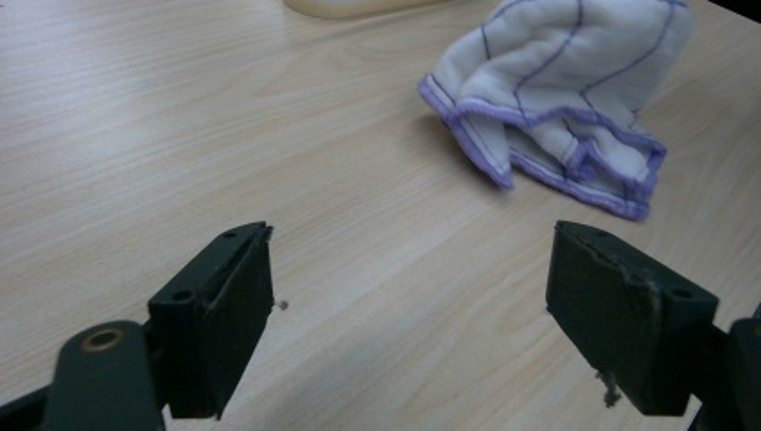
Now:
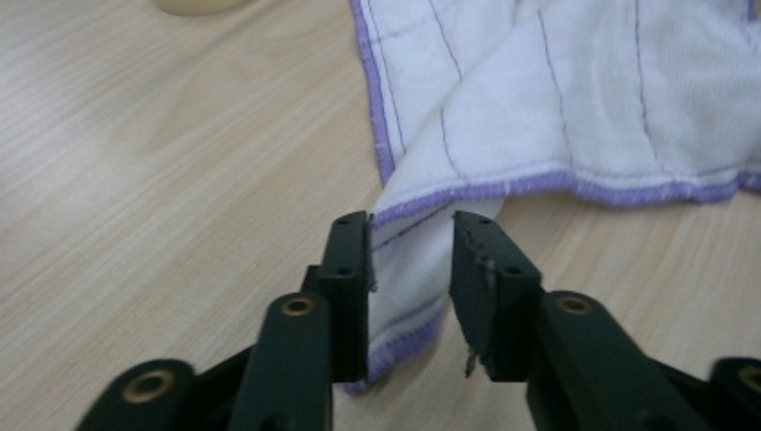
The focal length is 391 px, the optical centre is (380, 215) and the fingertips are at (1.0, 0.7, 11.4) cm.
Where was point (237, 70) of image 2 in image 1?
[335, 62]
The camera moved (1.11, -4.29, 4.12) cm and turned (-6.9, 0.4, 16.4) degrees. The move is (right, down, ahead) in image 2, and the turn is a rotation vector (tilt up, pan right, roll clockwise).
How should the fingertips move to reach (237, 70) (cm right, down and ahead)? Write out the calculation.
In image 1: (335, 62)
Lens distortion: small
Without the rotation = (335, 62) rotated by (6.9, -0.4, -16.4) degrees = (279, 26)
Parallax in y = 26 - 70 = -44 px
Pixels from centre = 26 - 215 = -189 px
Depth = (focal length * move down - pixels from centre * move ahead) / parallax = (391 * (-4.29) - (-189) * 4.12) / (-44) = (-1677.39 - (-778.68)) / (-44) = -898.71 / (-44) = 20.4 cm
Right of the camera = (x - centre x) * depth / focal length = (237 - 380) * 20.4 / 391 = -7.5 cm
Down from the camera = (y - centre y) * depth / focal length = (70 - 215) * 20.4 / 391 = -7.6 cm
From the fingertips = (right, down, depth) - fingertips = (-7.5, -7.6, 20.4) - (1.0, 0.7, 11.4) = (-8.5, -8.3, 9.0) cm
Between the fingers? no
